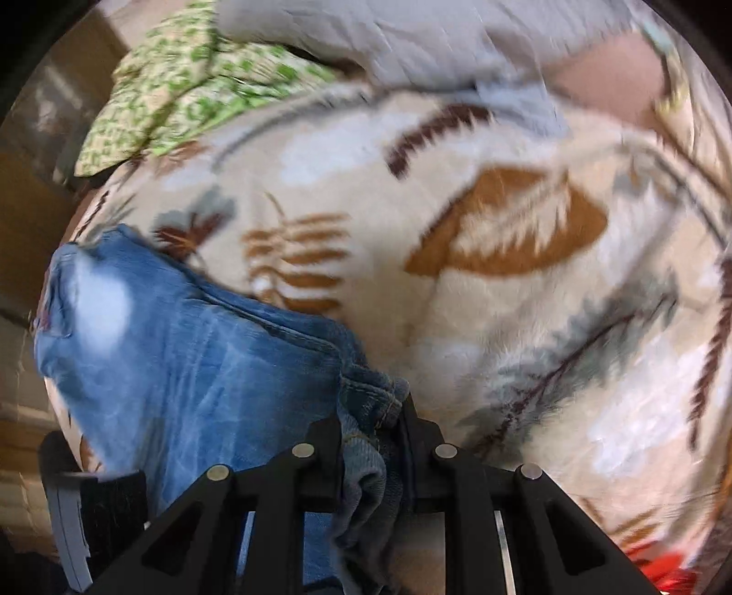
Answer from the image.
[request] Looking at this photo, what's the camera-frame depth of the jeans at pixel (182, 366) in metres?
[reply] 0.156 metres
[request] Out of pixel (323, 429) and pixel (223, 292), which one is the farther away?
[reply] pixel (223, 292)
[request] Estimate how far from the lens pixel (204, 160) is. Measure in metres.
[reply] 0.261 metres
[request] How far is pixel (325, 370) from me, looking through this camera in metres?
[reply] 0.133 metres
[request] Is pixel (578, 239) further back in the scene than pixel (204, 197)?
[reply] no
